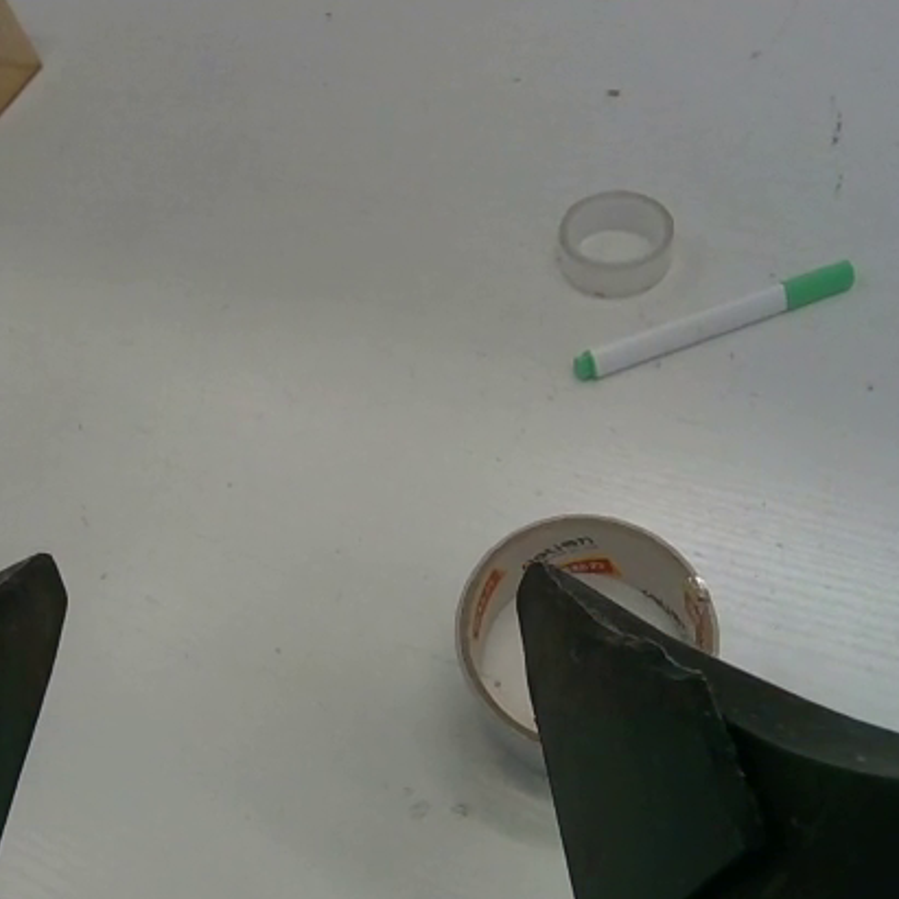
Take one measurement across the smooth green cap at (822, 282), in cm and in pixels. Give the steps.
Real size: about 3.0 cm
Endpoints: (786, 296), (853, 271)
Apparent size = sqrt((853 - 786)^2 + (296 - 271)^2) = 72 px
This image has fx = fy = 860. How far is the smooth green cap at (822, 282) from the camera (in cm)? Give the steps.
Depth = focal length * real size / apparent size = 860 * 3.0 / 72 = 35.8 cm
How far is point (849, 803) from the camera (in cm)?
5.9
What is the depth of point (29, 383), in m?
0.468
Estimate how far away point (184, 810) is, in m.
0.334
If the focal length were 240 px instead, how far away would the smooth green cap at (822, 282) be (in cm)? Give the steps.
Depth = focal length * real size / apparent size = 240 * 3.0 / 72 = 10.0 cm
